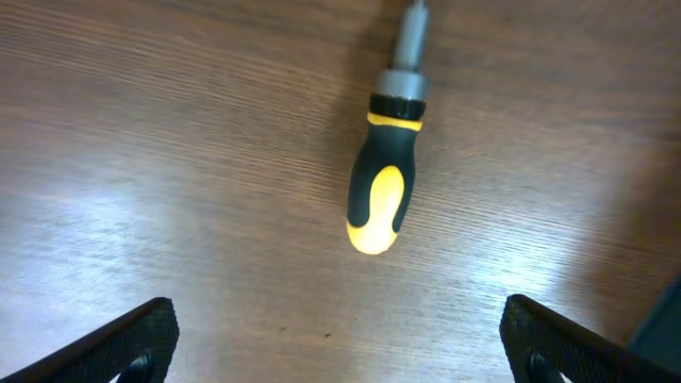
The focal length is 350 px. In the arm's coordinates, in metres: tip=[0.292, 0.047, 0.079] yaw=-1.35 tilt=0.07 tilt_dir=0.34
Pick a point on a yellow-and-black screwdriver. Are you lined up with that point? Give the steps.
Yellow-and-black screwdriver: at (381, 180)
Where the gripper would land: (341, 190)
Error right in the image ≈ 0.017 m
Error up in the image ≈ 0.017 m
Image right, in the arm's axes = (cos(yaw), sin(yaw)) = (cos(-1.35), sin(-1.35)) = (0.219, -0.976)
Image up, in the arm's axes = (-sin(yaw), cos(yaw)) = (0.976, 0.219)
Move = error right × image right + error up × image up = 0.017 × (0.219, -0.976) + 0.017 × (0.976, 0.219) = (0.020, -0.013) m
New position = tip + move = (0.292, 0.047) + (0.020, -0.013) = (0.312, 0.034) m
Length of the move = √(0.020² + (-0.013)²) = 0.024 m
Lined up (within 0.02 m)? 0.024 ≥ 0.02, so no
